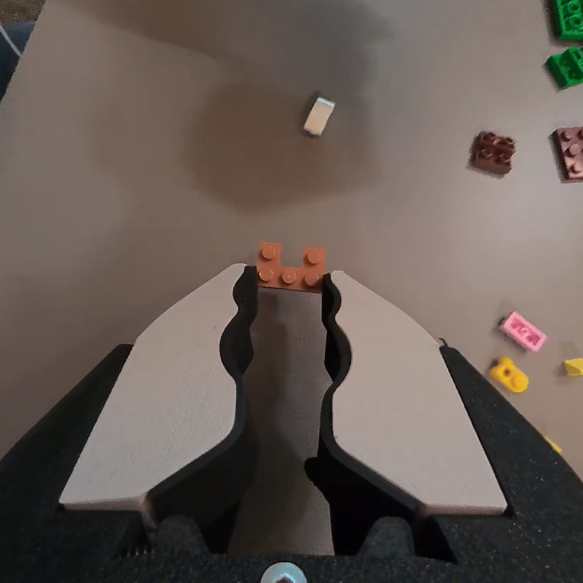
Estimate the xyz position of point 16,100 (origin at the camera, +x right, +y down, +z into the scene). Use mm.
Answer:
(-118, -82, 177)

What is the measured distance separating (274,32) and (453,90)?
87mm

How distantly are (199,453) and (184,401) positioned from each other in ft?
0.043

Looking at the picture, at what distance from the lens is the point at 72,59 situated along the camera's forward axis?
0.184 m

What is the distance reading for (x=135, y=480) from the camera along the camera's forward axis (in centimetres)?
6.4

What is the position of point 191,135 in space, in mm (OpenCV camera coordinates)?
(-44, -67, 180)

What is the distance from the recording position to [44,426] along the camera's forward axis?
0.072 metres

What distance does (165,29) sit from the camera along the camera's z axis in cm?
19.2

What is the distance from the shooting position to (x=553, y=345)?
0.552ft

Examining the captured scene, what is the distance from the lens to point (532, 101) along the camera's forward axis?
0.646 ft

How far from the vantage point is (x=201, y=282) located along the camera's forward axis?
0.164 m

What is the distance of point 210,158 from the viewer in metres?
0.178

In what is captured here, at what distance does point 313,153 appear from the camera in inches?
7.18

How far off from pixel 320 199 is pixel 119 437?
5.17 inches

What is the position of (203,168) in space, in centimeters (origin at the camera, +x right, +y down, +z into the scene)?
(-3.8, -5.2, 17.7)
